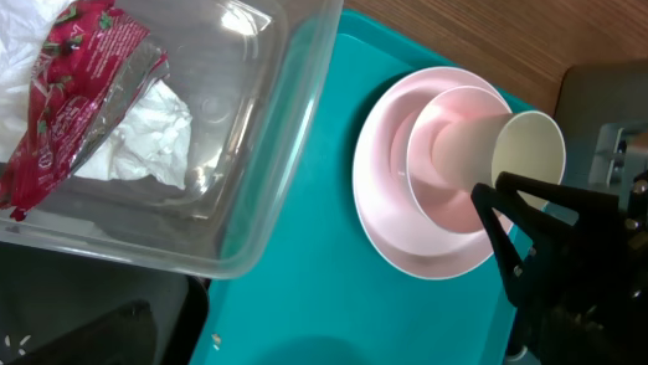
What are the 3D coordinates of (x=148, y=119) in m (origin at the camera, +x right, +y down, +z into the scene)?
(-0.109, -0.039, 0.257)

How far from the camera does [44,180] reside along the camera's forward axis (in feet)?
0.61

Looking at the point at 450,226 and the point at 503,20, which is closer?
the point at 450,226

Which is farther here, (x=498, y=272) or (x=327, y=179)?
(x=498, y=272)

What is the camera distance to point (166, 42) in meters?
0.28

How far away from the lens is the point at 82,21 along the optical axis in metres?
0.23

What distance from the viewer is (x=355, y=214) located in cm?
34.6

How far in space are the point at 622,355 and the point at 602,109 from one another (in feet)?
1.31

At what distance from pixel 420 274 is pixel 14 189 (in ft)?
0.94

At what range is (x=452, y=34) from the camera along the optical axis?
1.212 ft

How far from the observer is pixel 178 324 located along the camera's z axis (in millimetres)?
297

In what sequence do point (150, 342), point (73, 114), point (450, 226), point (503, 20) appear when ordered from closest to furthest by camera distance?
point (150, 342), point (73, 114), point (450, 226), point (503, 20)

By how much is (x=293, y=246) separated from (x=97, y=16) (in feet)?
0.66

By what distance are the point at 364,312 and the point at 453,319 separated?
0.10 meters

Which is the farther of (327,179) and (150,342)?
(327,179)

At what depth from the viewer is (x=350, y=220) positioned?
1.129 feet

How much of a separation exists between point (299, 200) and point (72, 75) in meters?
0.17

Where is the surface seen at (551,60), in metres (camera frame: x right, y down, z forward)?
(0.246, -0.132, 0.417)

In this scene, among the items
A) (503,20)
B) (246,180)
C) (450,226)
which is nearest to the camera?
(246,180)

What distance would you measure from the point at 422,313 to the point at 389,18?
0.891 feet

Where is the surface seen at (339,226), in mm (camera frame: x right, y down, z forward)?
(14, 37, 341)

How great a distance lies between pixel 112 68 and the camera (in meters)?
0.22

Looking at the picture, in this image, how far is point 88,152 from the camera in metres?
0.21
